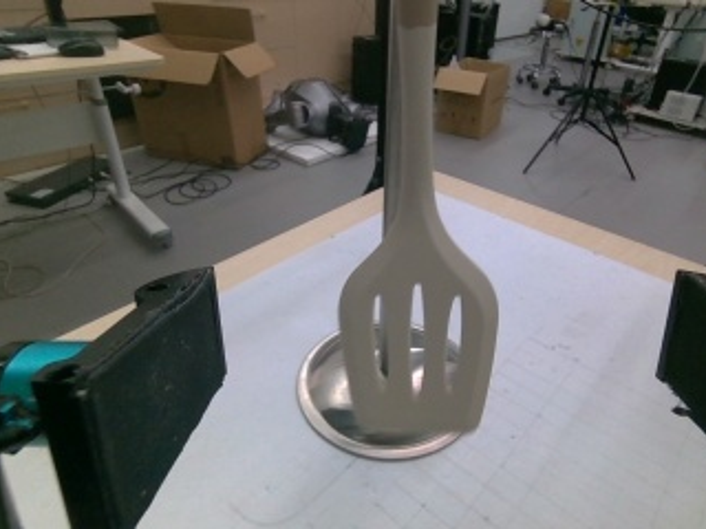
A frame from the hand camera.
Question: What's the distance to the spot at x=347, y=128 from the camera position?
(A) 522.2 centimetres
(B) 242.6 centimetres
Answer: (B) 242.6 centimetres

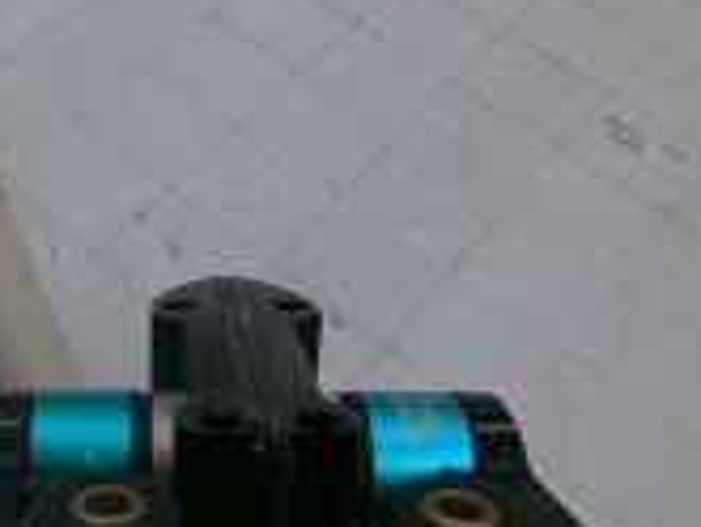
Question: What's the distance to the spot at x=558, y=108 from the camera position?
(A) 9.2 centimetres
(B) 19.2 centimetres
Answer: (B) 19.2 centimetres

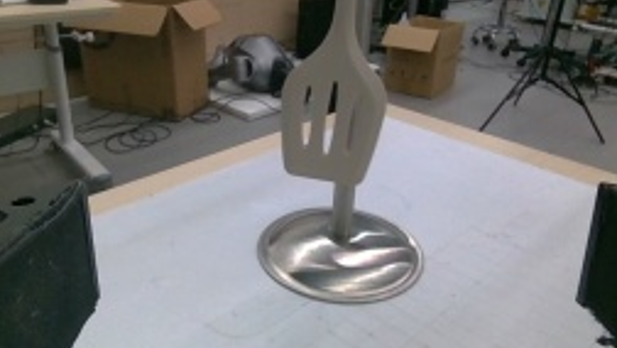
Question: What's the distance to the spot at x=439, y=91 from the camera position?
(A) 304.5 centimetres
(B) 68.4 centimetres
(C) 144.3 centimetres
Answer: (A) 304.5 centimetres

